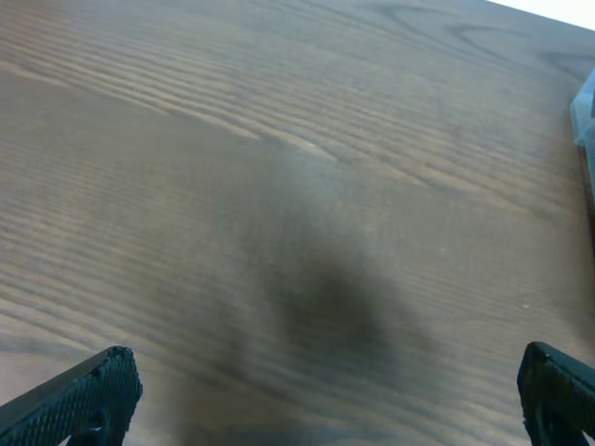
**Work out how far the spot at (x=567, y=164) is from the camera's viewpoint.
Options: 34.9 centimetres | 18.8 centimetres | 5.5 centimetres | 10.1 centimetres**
34.9 centimetres

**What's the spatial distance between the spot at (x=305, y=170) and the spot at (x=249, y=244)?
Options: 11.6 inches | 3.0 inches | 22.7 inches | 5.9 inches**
3.0 inches

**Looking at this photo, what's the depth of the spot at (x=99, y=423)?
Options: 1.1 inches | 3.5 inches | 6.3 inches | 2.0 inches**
3.5 inches

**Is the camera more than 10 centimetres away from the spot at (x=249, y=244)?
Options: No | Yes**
Yes

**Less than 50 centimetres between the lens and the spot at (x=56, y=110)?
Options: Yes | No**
Yes

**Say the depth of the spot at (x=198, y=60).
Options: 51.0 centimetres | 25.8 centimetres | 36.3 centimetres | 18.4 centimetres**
36.3 centimetres

